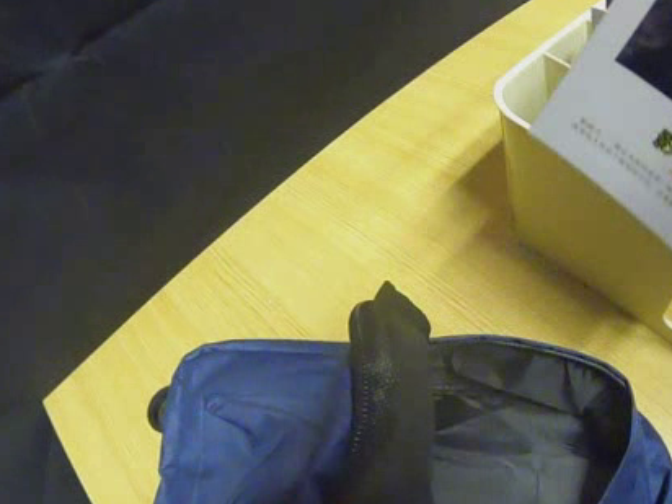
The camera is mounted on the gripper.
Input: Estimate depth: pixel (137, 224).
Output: 515 millimeters.
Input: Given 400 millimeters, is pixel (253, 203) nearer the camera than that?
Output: No.
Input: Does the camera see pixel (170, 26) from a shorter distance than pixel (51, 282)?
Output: Yes.
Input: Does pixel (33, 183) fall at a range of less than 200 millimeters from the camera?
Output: No.
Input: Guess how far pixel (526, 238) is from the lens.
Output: 500 millimeters.
